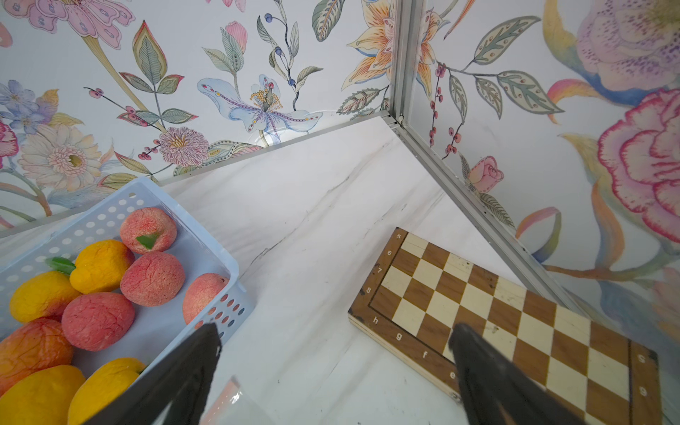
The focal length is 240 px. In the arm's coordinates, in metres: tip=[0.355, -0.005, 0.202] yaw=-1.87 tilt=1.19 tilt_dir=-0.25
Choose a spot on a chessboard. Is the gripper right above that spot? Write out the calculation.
Chessboard: pixel (423, 291)
Where the gripper would land: (357, 394)
Offset right in the image ≈ 0.079 m
Offset up in the image ≈ 0.081 m
Image right, in the arm's axes = (cos(yaw), sin(yaw)) = (cos(-1.87), sin(-1.87)) = (-0.295, -0.956)
Image up, in the arm's axes = (-sin(yaw), cos(yaw)) = (0.956, -0.295)
Move = offset right · image right + offset up · image up = 0.079 · (-0.295, -0.956) + 0.081 · (0.956, -0.295) = (0.054, -0.099) m
Goal = tip + move = (0.355, -0.005) + (0.054, -0.099) = (0.409, -0.104) m
Length of the move = √(0.054² + (-0.099)²) = 0.113 m
Lined up (within 0.02 m)? 0.113 ≥ 0.02, so no
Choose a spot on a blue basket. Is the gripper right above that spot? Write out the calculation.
Blue basket: pixel (159, 329)
Where the gripper would land: (357, 394)
Offset right in the image ≈ -0.232 m
Offset up in the image ≈ 0.056 m
Image right, in the arm's axes = (cos(yaw), sin(yaw)) = (cos(-1.87), sin(-1.87)) = (-0.295, -0.956)
Image up, in the arm's axes = (-sin(yaw), cos(yaw)) = (0.956, -0.295)
Move = offset right · image right + offset up · image up = -0.232 · (-0.295, -0.956) + 0.056 · (0.956, -0.295) = (0.122, 0.205) m
Goal = tip + move = (0.355, -0.005) + (0.122, 0.205) = (0.477, 0.200) m
Length of the move = √(0.122² + 0.205²) = 0.239 m
Lined up (within 0.02 m)? 0.239 ≥ 0.02, so no
